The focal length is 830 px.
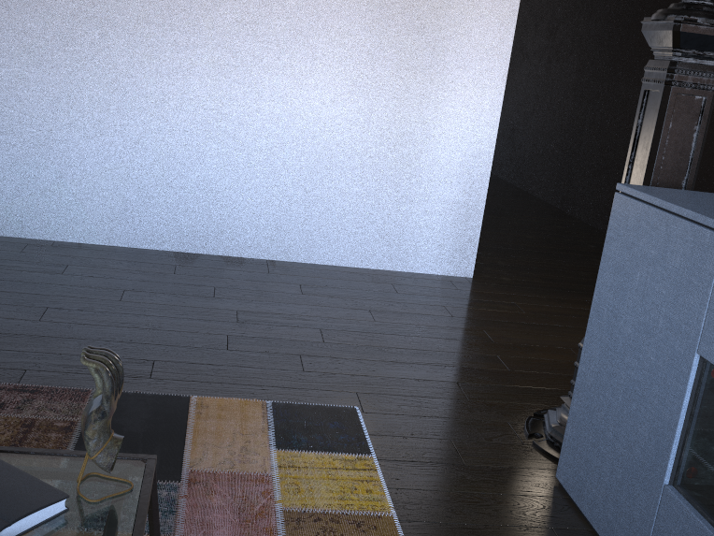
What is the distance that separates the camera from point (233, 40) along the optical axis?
3.92 m

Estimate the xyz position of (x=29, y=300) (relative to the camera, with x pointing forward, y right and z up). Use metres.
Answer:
(3.16, -1.27, -0.13)

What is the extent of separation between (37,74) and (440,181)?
2.03 meters

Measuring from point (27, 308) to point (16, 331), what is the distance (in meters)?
0.25

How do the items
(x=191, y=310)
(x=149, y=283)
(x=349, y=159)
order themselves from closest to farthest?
(x=191, y=310) < (x=149, y=283) < (x=349, y=159)

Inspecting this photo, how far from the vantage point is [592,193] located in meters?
6.51

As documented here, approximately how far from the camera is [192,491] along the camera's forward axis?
6.56ft

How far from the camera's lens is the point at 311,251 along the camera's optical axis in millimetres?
4255

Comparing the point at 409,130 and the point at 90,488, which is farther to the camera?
the point at 409,130

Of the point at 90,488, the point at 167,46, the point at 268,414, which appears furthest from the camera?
the point at 167,46

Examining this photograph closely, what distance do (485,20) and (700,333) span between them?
8.88ft

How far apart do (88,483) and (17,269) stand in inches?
99.6

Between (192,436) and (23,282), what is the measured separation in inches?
58.3

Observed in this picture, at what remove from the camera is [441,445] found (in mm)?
2451

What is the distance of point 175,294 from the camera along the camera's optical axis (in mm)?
3484

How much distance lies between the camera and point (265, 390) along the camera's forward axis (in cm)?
265

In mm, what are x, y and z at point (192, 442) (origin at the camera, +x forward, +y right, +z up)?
(2233, -445, -473)

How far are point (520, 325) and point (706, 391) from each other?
2.00m

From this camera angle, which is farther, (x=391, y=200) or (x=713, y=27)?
(x=391, y=200)

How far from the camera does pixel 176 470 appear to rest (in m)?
2.08

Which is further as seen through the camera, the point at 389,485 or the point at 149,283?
the point at 149,283

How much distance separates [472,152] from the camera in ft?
13.9

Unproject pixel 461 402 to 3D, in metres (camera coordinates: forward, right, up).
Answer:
(2.78, 0.35, -0.45)
